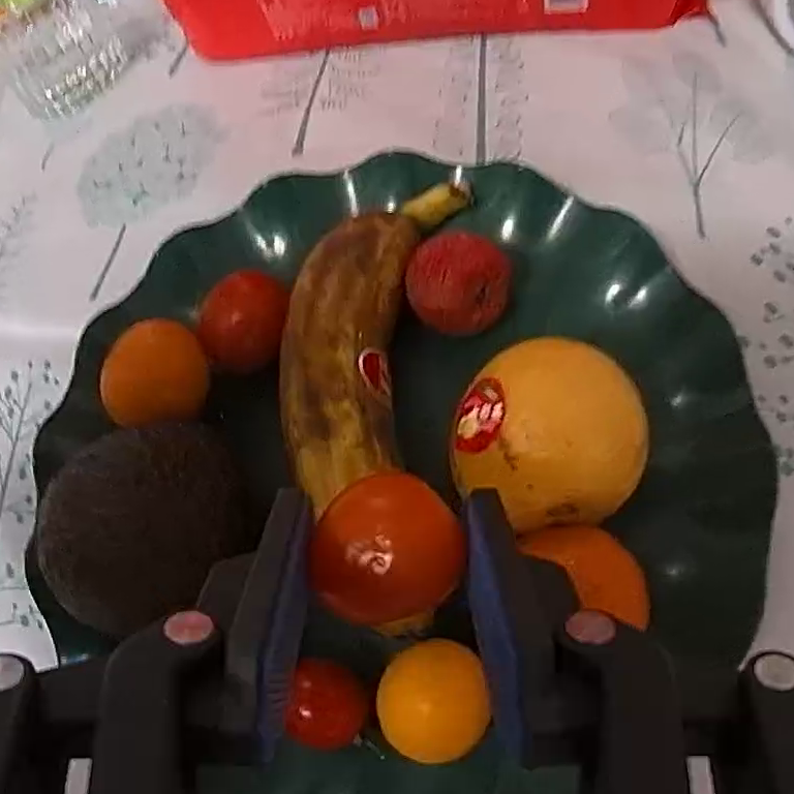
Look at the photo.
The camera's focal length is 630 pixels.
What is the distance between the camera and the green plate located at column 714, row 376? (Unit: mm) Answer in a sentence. The estimated depth of the green plate located at column 714, row 376 from the camera is 176 mm.
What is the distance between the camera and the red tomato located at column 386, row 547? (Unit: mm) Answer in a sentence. The estimated depth of the red tomato located at column 386, row 547 from the camera is 106 mm.
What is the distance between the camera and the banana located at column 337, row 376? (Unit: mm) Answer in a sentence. The estimated depth of the banana located at column 337, row 376 from the camera is 179 mm.
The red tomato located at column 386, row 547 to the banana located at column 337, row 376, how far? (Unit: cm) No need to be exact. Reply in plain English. Straight-line distance, the red tomato located at column 386, row 547 to the banana located at column 337, row 376: 8 cm.
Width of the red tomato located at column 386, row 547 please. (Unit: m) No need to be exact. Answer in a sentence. In reality, the red tomato located at column 386, row 547 is 0.03 m wide.
